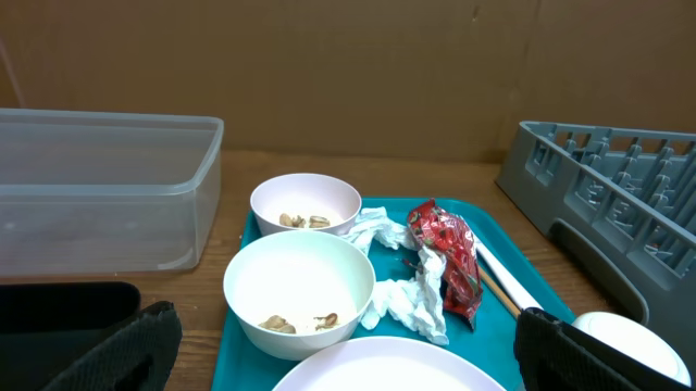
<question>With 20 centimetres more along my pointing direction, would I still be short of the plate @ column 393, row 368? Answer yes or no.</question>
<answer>No</answer>
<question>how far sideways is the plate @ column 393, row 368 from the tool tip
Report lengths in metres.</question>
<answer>Right by 0.032 metres</answer>
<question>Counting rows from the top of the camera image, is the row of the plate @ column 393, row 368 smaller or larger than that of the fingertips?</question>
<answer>Larger</answer>
